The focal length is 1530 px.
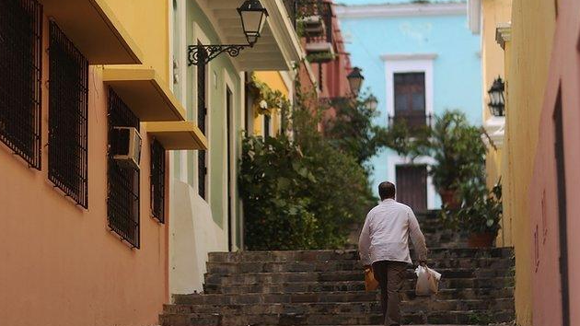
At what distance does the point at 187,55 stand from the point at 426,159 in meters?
25.7

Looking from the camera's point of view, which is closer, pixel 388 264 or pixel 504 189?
pixel 388 264

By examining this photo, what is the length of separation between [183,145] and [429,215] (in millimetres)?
15565

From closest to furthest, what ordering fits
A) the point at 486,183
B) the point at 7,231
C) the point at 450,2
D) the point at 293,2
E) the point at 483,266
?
the point at 7,231 < the point at 483,266 < the point at 293,2 < the point at 486,183 < the point at 450,2

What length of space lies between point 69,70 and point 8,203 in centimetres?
257

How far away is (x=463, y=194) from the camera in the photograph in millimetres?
28077

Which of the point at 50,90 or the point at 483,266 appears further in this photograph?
the point at 483,266

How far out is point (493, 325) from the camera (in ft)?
56.0

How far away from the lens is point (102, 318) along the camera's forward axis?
14.6 metres

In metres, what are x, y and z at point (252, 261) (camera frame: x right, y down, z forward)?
(-0.52, 1.36, 21.30)

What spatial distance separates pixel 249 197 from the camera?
25.5m

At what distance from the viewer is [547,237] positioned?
929 centimetres

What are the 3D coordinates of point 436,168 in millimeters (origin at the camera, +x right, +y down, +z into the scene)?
(3753, 128, 39415)

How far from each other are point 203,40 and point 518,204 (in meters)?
7.76

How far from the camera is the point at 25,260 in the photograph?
1164 cm

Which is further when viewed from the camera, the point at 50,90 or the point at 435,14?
the point at 435,14

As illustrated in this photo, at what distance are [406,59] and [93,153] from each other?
114ft

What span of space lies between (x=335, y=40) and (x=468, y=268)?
60.5 ft

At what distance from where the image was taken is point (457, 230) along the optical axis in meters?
27.2

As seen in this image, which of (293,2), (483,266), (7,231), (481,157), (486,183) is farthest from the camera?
(481,157)

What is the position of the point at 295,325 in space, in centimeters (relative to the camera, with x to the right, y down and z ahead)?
(7, 186, 1764)

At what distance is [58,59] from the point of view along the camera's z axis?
509 inches

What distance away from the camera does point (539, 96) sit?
9.89 metres
